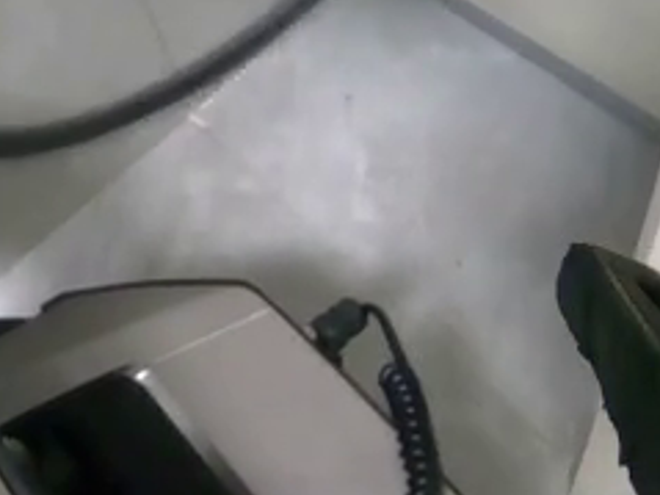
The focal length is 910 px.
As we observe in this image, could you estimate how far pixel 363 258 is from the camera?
0.89 meters

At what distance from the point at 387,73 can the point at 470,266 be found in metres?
0.23

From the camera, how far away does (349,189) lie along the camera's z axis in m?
0.93

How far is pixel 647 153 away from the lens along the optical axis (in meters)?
0.86

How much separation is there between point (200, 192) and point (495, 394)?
14.66 inches

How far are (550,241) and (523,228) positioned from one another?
0.088ft

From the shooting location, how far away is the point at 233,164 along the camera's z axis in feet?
3.20

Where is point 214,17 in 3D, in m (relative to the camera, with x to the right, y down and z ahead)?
(-0.112, -0.220, 0.876)

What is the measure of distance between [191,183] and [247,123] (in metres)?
0.09

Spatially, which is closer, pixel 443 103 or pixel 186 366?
pixel 186 366

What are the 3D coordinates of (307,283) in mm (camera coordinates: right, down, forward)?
(-23, 35, 893)

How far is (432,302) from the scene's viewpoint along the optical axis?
85.4 centimetres

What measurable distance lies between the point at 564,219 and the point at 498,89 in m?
0.15

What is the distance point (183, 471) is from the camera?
1.828 feet

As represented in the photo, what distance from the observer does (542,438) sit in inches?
30.65

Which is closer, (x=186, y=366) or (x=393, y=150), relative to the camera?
(x=186, y=366)

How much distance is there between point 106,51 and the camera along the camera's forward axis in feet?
2.66

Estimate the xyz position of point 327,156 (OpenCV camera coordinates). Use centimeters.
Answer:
(-0.6, -9.3, 95.0)

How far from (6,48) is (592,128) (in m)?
0.53

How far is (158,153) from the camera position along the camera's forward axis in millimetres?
1000
